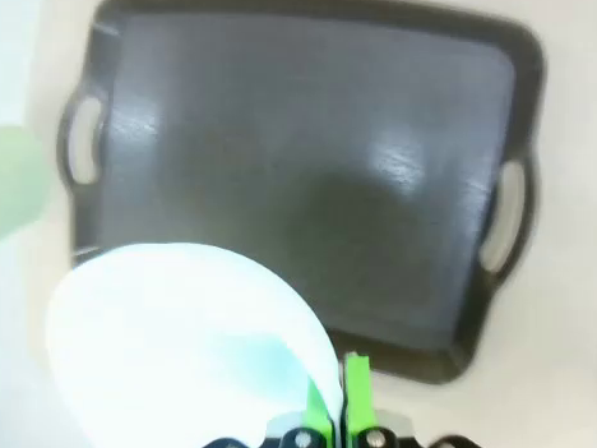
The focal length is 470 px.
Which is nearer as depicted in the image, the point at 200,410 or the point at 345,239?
the point at 200,410

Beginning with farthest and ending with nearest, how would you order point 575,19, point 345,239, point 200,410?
1. point 345,239
2. point 575,19
3. point 200,410

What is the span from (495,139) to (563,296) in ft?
0.434

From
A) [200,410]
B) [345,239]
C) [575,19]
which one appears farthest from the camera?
[345,239]

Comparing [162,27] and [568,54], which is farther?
[162,27]

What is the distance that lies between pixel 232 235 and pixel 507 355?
0.261m

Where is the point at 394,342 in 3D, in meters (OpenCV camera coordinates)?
(0.081, 0.100, 0.378)

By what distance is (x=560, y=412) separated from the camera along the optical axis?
331 millimetres

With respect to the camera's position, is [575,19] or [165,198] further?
[165,198]

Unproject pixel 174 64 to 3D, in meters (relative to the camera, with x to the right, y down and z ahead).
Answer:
(-0.116, -0.150, 0.409)

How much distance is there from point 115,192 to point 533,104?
15.75 inches

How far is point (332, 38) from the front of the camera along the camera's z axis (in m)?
0.350

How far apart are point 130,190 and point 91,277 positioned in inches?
12.71

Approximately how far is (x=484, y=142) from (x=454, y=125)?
25 mm

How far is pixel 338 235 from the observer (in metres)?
0.380

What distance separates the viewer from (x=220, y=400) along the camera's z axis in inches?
6.82

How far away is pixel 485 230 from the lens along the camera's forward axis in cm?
33.3

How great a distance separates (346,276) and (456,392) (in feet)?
0.457

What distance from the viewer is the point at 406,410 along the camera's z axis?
1.264ft

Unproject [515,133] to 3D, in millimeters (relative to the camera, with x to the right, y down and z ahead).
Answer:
(158, -69, 311)

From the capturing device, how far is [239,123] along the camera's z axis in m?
0.396

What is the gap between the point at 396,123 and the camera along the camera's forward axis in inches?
13.57

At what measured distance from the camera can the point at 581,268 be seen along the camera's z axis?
30.8cm
